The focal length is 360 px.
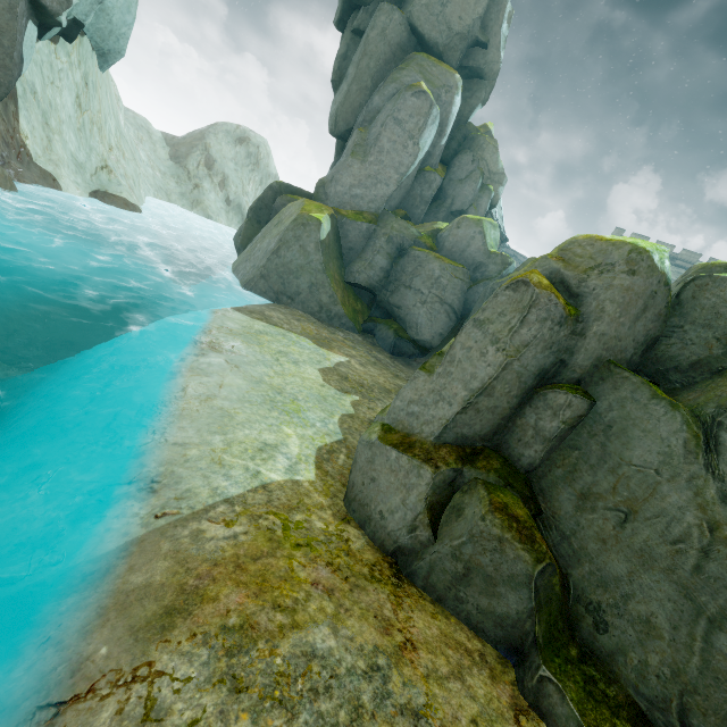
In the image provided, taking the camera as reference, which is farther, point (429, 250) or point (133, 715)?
point (429, 250)

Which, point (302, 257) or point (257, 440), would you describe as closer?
point (257, 440)

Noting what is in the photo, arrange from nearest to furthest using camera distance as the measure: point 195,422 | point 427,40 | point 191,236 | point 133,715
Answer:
1. point 133,715
2. point 195,422
3. point 427,40
4. point 191,236

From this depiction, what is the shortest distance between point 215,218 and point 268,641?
4999 centimetres

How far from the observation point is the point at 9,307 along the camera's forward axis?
52.5 ft

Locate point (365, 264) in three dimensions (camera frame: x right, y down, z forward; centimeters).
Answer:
(10, -573, 2094)

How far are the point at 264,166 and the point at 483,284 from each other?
47.9 metres

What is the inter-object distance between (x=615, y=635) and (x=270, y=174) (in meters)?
62.9

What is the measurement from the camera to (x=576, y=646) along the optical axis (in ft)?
14.2

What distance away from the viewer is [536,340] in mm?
5262

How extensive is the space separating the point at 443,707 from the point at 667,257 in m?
6.33

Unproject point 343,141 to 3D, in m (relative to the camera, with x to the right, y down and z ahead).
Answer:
(-1.39, -15.53, 25.42)

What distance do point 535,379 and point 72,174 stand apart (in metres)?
29.1

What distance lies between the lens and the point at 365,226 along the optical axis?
21.4 metres

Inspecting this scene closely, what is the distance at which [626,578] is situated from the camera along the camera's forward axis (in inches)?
169

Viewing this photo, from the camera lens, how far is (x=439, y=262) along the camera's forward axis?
765 inches

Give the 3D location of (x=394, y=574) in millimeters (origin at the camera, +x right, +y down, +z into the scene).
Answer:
(447, 3014, 5199)

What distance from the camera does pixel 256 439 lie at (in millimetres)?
7230

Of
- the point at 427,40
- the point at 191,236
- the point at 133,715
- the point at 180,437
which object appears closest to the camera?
the point at 133,715

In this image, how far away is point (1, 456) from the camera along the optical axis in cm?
609

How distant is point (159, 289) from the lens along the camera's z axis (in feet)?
78.2

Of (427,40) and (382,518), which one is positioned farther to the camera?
(427,40)

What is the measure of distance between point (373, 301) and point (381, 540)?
19.0 m
